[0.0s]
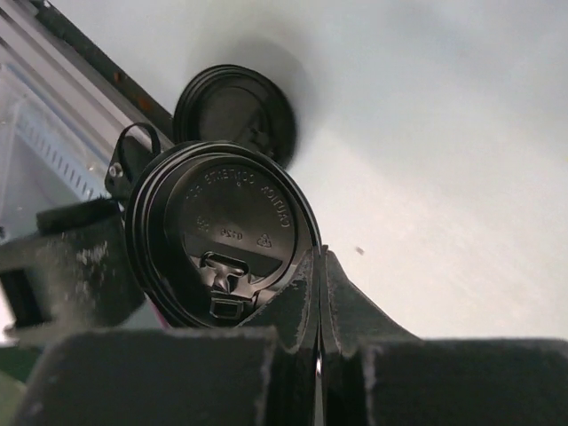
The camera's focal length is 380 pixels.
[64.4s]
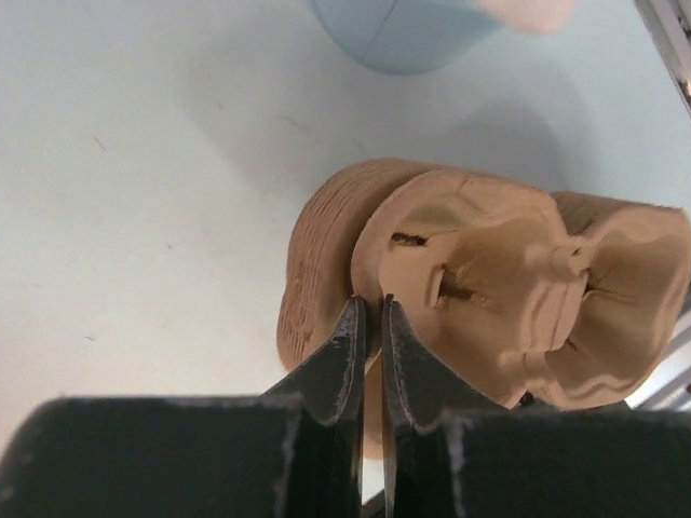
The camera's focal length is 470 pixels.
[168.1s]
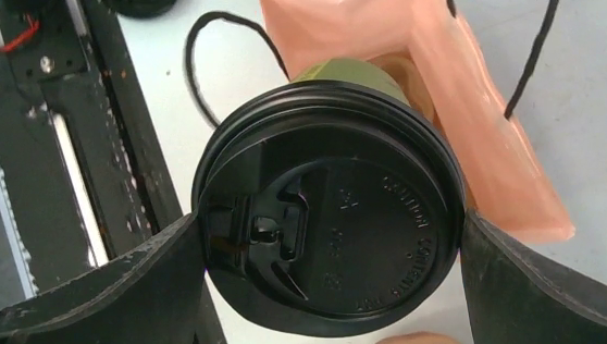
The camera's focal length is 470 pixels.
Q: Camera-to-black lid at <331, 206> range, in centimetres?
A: approx. 13.9 centimeters
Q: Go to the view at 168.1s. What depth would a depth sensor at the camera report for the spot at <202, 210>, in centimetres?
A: approx. 14.2 centimeters
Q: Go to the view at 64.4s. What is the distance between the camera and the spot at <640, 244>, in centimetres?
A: approx. 21.4 centimeters
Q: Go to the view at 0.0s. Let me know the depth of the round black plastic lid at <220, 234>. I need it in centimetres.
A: approx. 17.4 centimeters
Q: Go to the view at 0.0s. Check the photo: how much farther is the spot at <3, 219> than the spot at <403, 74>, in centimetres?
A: approx. 32.4 centimeters
